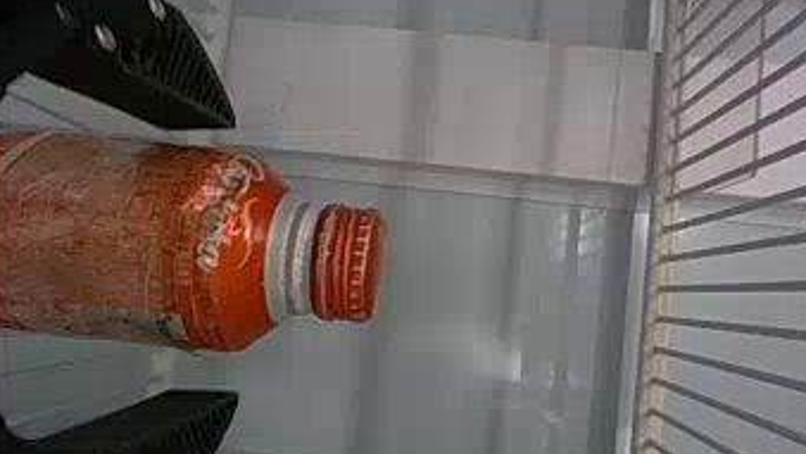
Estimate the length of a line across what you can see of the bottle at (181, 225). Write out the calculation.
Physical size ~ 5.9 cm
Edges: (169, 344), (190, 148)
Size in pixels = sqrt((190 - 169)**2 + (344 - 148)**2) = 197 px
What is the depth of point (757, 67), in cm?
22.5
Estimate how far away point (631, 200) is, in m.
0.31
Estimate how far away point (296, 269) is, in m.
0.15
